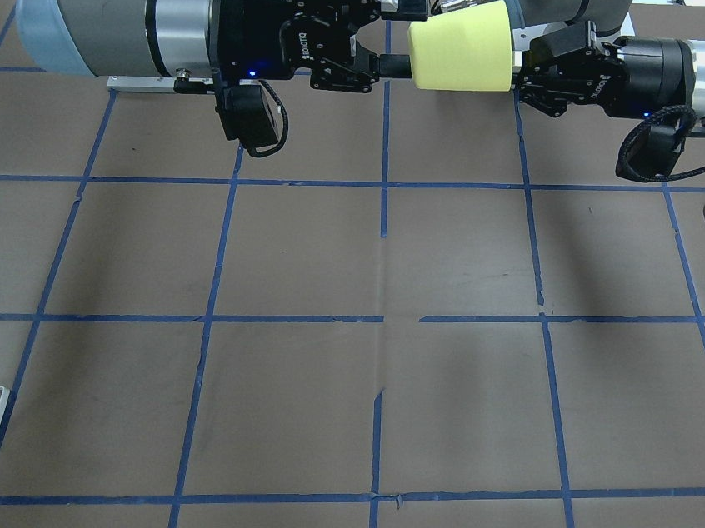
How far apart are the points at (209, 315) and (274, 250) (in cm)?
13.5
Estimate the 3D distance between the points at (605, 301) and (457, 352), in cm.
24.3
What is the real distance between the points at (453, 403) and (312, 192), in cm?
40.6
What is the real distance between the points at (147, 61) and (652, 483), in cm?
75.4
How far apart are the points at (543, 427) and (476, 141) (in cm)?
49.5
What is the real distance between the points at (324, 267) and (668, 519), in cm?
58.0
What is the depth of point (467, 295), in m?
0.87
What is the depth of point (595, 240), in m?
0.94
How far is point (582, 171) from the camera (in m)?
1.00
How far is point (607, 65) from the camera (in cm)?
51.3
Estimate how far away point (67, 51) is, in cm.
46.3
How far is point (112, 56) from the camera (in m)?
0.47
